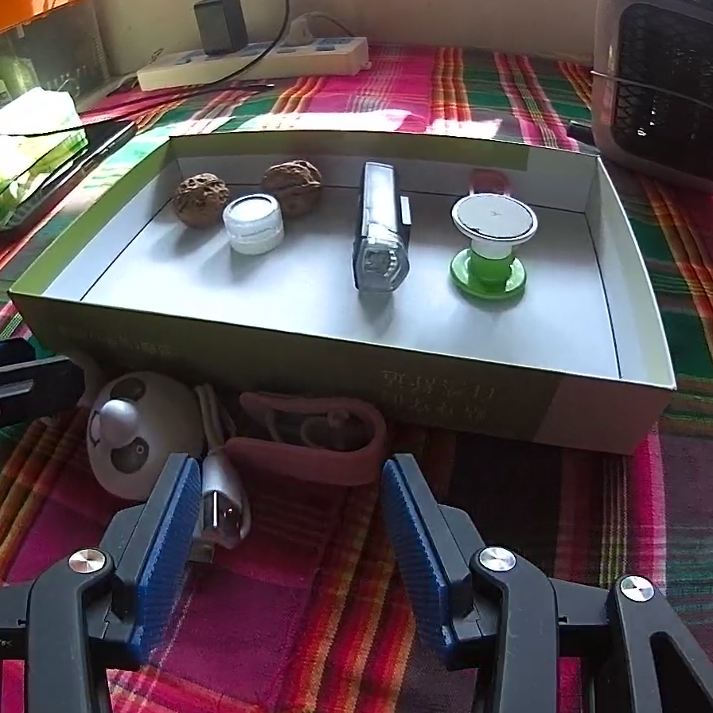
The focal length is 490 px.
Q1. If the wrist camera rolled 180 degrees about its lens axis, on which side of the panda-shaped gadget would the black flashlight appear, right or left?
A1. left

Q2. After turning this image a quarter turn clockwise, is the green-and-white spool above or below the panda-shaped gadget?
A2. below

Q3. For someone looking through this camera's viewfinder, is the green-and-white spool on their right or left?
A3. right

